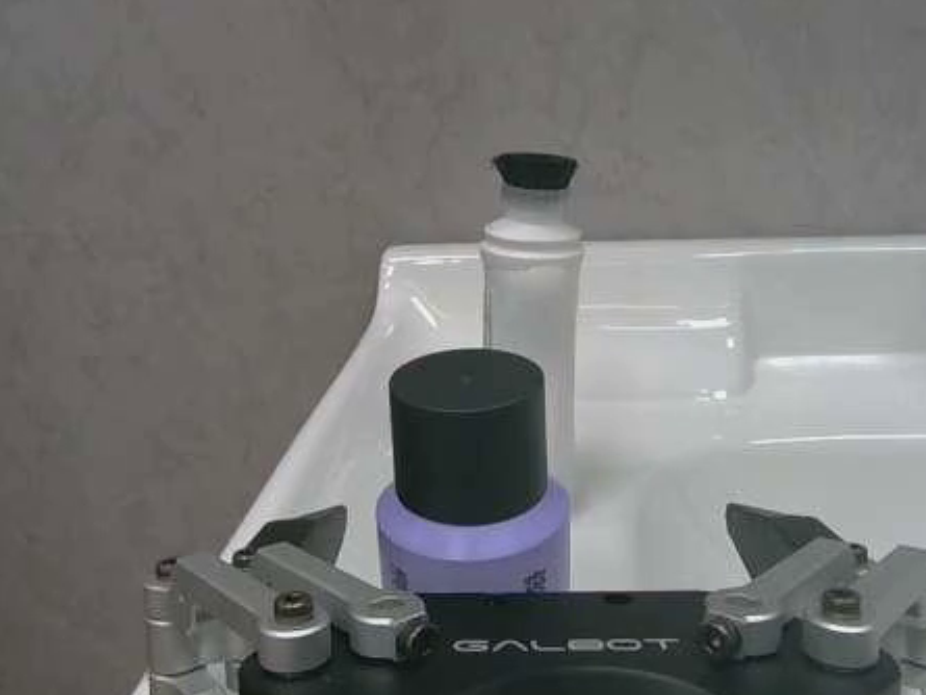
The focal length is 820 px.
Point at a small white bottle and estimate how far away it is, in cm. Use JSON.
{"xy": [531, 250], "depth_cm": 29.8}
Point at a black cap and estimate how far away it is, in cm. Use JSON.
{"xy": [467, 406], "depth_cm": 16.5}
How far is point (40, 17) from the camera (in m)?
0.47
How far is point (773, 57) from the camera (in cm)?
44.8
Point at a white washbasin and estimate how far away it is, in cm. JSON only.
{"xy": [833, 379], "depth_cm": 43.9}
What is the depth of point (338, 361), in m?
0.53
